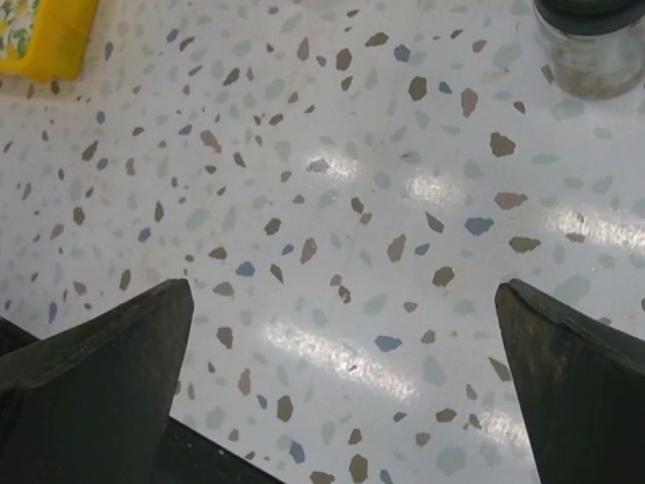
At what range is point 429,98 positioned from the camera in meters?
0.386

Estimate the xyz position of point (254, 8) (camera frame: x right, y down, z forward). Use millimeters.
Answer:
(-61, -210, 477)

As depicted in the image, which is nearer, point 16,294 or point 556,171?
point 556,171

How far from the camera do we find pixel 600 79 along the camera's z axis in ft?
0.994

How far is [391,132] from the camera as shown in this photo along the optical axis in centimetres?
39.6

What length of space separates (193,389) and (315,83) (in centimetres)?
27.2

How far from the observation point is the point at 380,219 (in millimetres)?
391

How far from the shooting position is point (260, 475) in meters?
0.410

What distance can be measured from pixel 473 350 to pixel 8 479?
31.1 centimetres

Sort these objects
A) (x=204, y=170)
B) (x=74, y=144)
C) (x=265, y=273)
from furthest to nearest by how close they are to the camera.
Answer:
(x=74, y=144)
(x=204, y=170)
(x=265, y=273)

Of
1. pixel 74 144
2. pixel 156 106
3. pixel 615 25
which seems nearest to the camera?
pixel 615 25

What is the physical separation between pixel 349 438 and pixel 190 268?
0.198m

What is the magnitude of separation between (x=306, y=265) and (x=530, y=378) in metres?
0.300

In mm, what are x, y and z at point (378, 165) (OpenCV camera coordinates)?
(42, -58, 398)

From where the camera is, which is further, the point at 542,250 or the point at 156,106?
the point at 156,106

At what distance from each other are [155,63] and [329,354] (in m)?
0.336

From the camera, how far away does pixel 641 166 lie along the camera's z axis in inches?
12.37

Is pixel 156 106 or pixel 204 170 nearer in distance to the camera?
pixel 204 170

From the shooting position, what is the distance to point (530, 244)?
33.9cm

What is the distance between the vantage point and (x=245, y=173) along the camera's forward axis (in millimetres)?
456

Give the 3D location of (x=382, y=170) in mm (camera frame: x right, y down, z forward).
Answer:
(45, -53, 396)

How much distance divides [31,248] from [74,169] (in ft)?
0.320

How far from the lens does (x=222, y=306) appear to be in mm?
449
